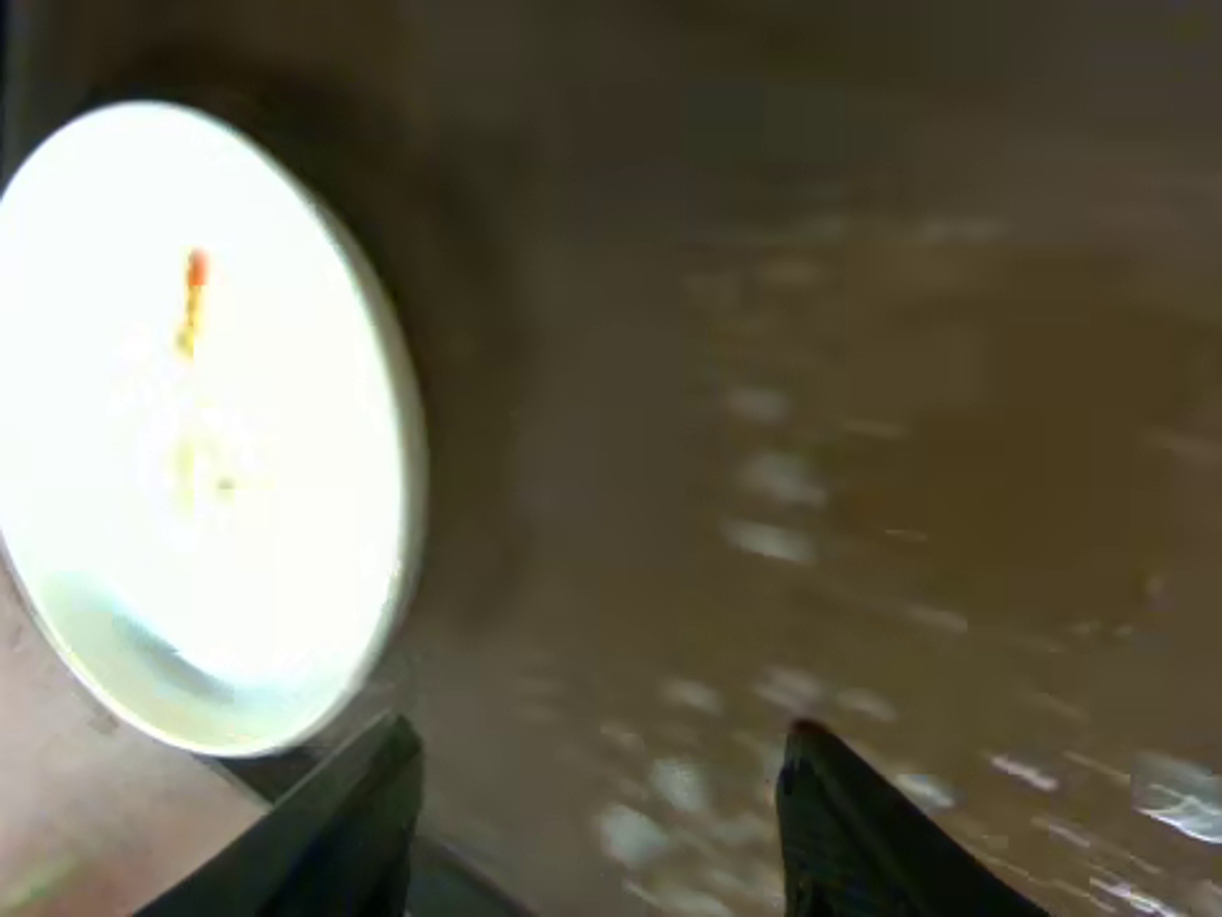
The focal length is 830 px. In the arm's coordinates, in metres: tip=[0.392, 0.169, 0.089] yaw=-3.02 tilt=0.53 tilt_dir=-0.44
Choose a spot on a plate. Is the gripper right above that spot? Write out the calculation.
Plate: pixel (194, 436)
Spot straight below the gripper: (790, 555)
Offset right in the image ≈ -0.189 m
Offset up in the image ≈ 0.014 m
Image right, in the arm's axes = (cos(yaw), sin(yaw)) = (cos(-3.02), sin(-3.02)) = (-0.993, -0.121)
Image up, in the arm's axes = (-sin(yaw), cos(yaw)) = (0.121, -0.993)
Move = offset right * image right + offset up * image up = -0.189 * (-0.993, -0.121) + 0.014 * (0.121, -0.993) = (0.189, 0.009) m
Target = tip + move = (0.392, 0.169) + (0.189, 0.009) = (0.581, 0.178) m
Length of the move = sqrt(0.189^2 + 0.009^2) = 0.189 m
Lined up (within 0.02 m)? 0.189 >= 0.02, so no
